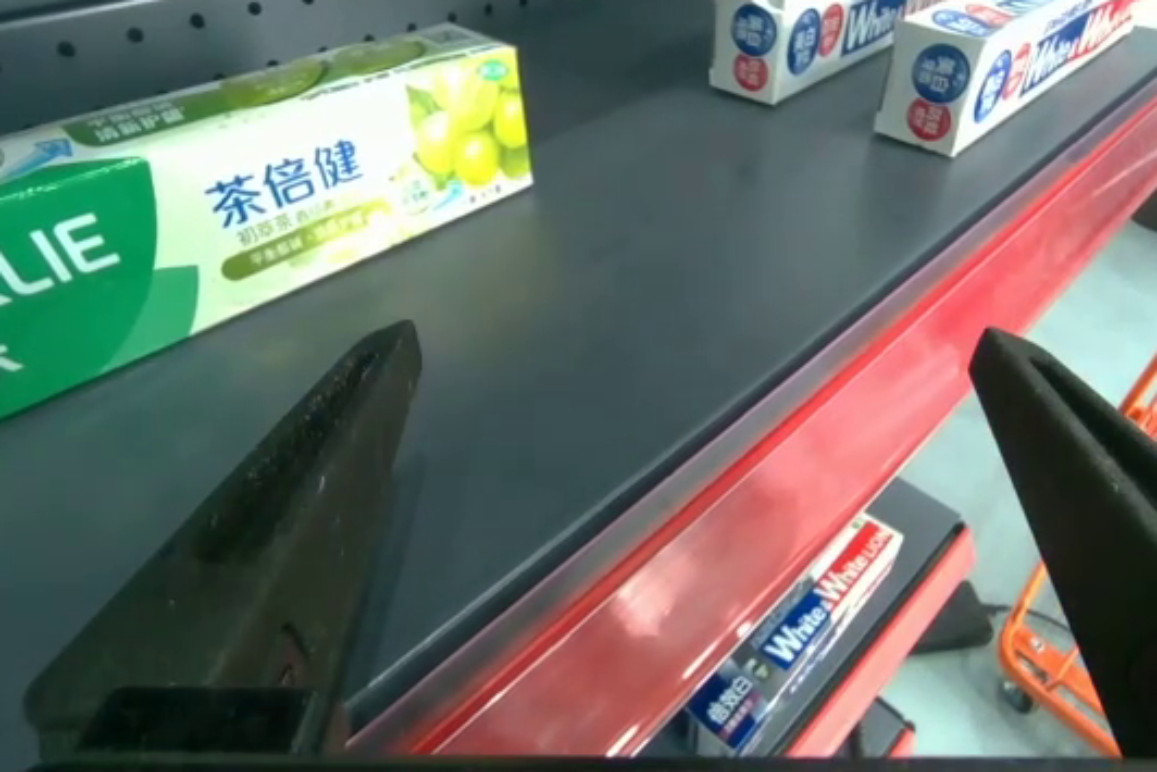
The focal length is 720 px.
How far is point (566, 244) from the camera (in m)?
0.24
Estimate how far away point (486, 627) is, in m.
0.14
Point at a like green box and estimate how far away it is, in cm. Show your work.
Location: (227, 196)
Opposite edges: (164, 94), (257, 305)
Size in pixels = sqrt((257 - 164)^2 + (305 - 94)^2) = 231 px
Actual size ≈ 6.2 cm
Depth = focal length * actual size / size in pixels = 720 * 6.2 / 231 = 19.3 cm
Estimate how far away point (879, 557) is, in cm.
57.2
